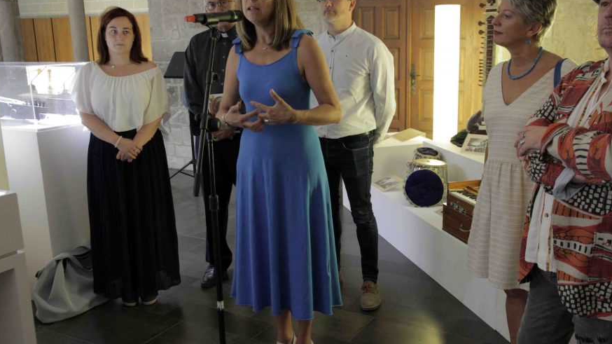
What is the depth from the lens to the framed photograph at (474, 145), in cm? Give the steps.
Opposite edges: (462, 144), (487, 144)
Actual size parallel to the image plane ≈ 18.1 cm
Apparent size = 487 - 462 = 25 px
Focal length ≈ 570 px
Depth = focal length · actual size / apparent size = 570 · 18.1 / 25 = 412.7 cm
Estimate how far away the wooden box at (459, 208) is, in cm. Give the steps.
Opposite edges: (475, 179), (462, 242)
Actual size parallel to the image plane ≈ 36.5 cm
Apparent size = √((475 - 462)² + (242 - 179)²) = 64 px
Depth = focal length · actual size / apparent size = 570 · 36.5 / 64 = 325.1 cm
